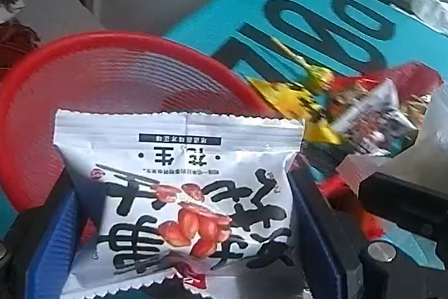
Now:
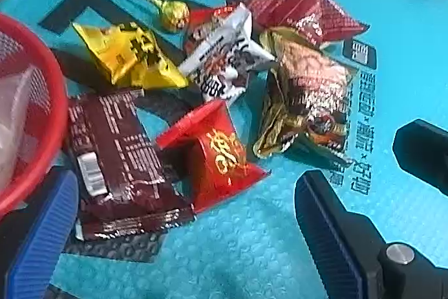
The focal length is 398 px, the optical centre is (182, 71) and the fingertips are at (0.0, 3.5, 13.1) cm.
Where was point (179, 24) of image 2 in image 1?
[324, 88]
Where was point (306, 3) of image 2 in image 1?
[427, 82]
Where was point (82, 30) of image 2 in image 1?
[253, 82]
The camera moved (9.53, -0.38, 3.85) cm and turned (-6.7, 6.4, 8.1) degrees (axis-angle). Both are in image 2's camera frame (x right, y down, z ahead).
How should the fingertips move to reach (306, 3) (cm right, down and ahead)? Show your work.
In image 1: (427, 82)
Lens distortion: too large to triangulate
Depth ≈ 32.5 cm
Right of the camera ≈ 10.6 cm
Down from the camera ≈ -5.8 cm
Offset = (right, down, depth) − fingertips = (10.6, -5.8, 32.5) − (0.0, 3.5, 13.1) = (10.6, -9.3, 19.4) cm
Between the fingers? no
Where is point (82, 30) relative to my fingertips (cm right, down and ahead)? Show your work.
In image 1: (253, 82)
Lens distortion: small
With the camera's turn undone = (253, 82) rotated by (6.7, -6.4, -8.1) degrees = (206, 29)
Parallax in x = 206 − 82 = 124 px
Pixels from centre = 206 − 182 = 24 px
Depth = (focal length × move right − pixels from centre × move ahead) / parallax = (398 × 9.53 − 24 × 3.85) / 124 = (3792.94 − 92.4) / 124 = 3700.54 / 124 = 29.8 cm
Right of the camera ≈ -7.7 cm
Down from the camera ≈ -3.1 cm
Offset = (right, down, depth) − fingertips = (-7.7, -3.1, 29.8) − (0.0, 3.5, 13.1) = (-7.7, -6.6, 16.7) cm
Between the fingers? no
